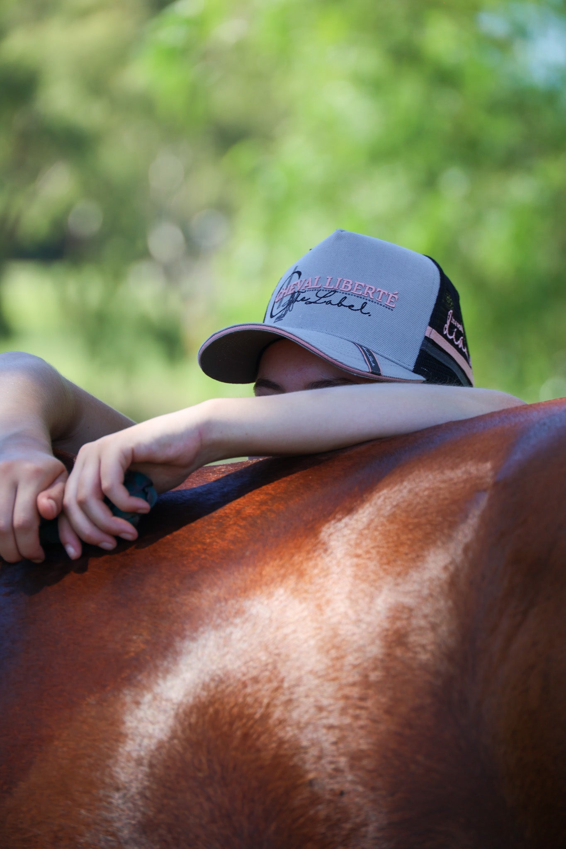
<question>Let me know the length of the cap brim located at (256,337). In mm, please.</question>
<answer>Somewhere around 195 millimetres.</answer>
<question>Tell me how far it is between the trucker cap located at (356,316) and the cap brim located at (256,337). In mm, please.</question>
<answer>About 91 millimetres apart.</answer>
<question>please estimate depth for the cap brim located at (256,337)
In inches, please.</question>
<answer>43 inches, roughly.</answer>
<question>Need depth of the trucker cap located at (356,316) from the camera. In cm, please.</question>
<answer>Estimated at 107 centimetres.</answer>
